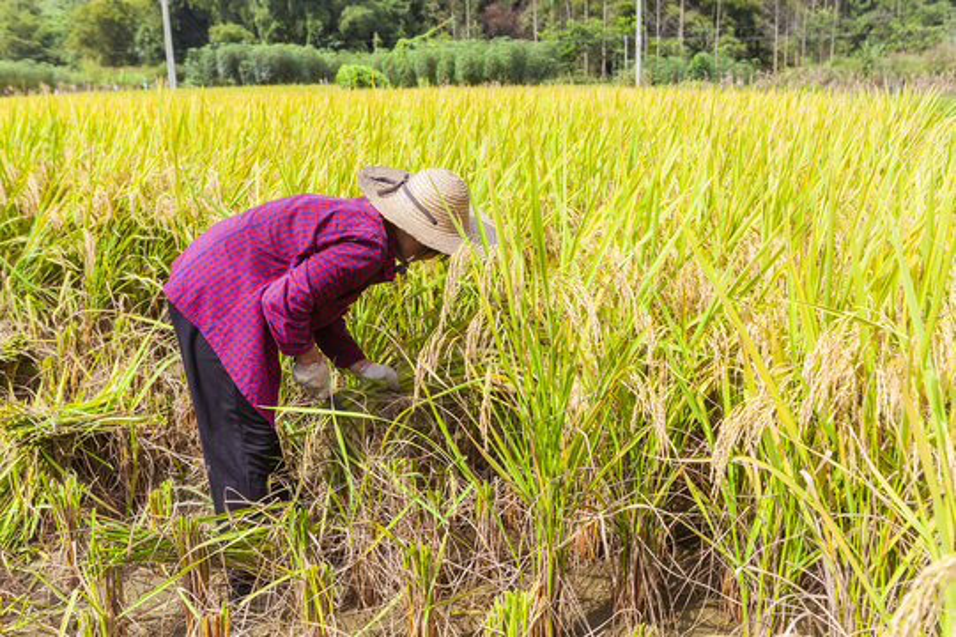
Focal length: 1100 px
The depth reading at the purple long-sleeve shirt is 2.84m.
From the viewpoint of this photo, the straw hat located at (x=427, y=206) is 2.87m away.
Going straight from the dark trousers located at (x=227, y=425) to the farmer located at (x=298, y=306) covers 0.47m.
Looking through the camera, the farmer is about 2.80m away.
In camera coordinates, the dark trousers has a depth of 3.04m.
